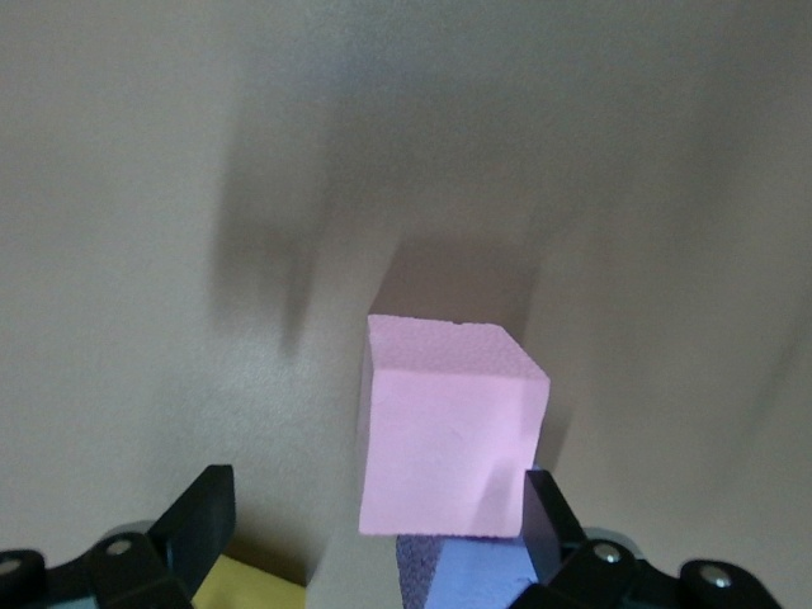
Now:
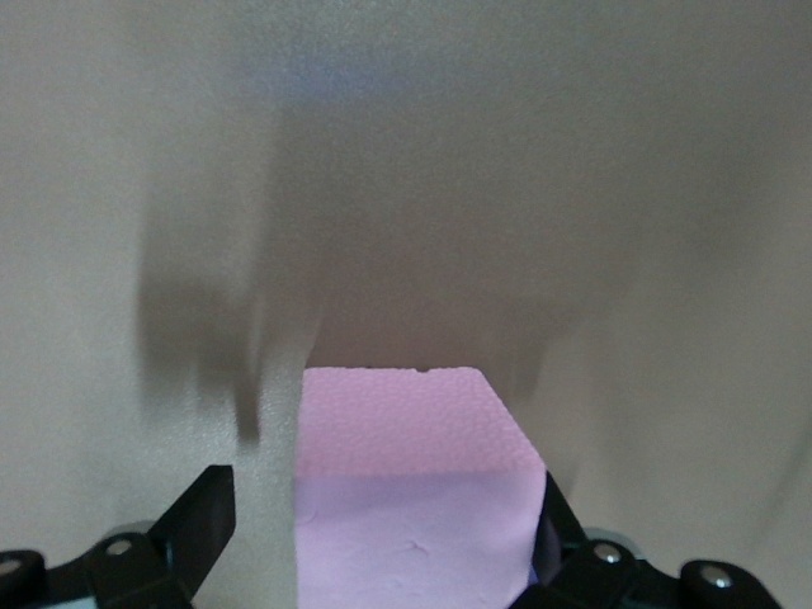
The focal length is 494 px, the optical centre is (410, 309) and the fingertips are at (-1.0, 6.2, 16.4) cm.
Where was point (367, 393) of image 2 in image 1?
[418, 332]
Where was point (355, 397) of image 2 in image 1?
[410, 333]
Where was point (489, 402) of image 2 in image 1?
[509, 344]
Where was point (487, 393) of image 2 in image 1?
[508, 340]
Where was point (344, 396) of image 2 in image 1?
[401, 332]
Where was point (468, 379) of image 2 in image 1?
[493, 331]
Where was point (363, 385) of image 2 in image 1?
[414, 327]
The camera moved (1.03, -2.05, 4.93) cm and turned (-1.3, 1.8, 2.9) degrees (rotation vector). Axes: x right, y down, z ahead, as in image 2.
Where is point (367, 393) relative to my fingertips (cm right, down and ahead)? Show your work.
Match in image 1: (418, 332)
Lens distortion: small
With the camera's turn undone = (418, 332) rotated by (1.3, -1.8, -2.9) degrees = (403, 321)
Disparity in y = 321 - 393 = -72 px
Pixels from centre = 321 - 309 = 12 px
Depth = (focal length · move down - pixels from centre · move ahead) / disparity = (494 · (-2.05) - 12 · 4.93) / (-72) = (-1012.7 - 59.16) / (-72) = -1071.86 / (-72) = 14.9 cm
Right of the camera = (x - centre x) · depth / focal length = (367 - 410) · 14.9 / 494 = -1.3 cm
Down from the camera = (y - centre y) · depth / focal length = (393 - 309) · 14.9 / 494 = 2.5 cm
Offset = (right, down, depth) - fingertips = (-1.3, 2.5, 14.9) - (-1.0, 6.2, 16.4) = (-0.3, -3.7, -1.5) cm
Between the fingers? no
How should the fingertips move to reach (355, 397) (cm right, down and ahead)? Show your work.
Match in image 1: (410, 333)
Lens distortion: small
With the camera's turn undone = (410, 333) rotated by (1.3, -1.8, -2.9) degrees = (395, 322)
Disparity in y = 322 - 397 = -75 px
Pixels from centre = 322 - 309 = 13 px
Depth = (focal length · move down - pixels from centre · move ahead) / disparity = (494 · (-2.05) - 13 · 4.93) / (-75) = (-1012.7 - 64.09) / (-75) = -1076.79 / (-75) = 14.4 cm
Right of the camera = (x - centre x) · depth / focal length = (355 - 410) · 14.4 / 494 = -1.6 cm
Down from the camera = (y - centre y) · depth / focal length = (397 - 309) · 14.4 / 494 = 2.6 cm
Offset = (right, down, depth) - fingertips = (-1.6, 2.6, 14.4) - (-1.0, 6.2, 16.4) = (-0.6, -3.6, -2.0) cm
Between the fingers? no
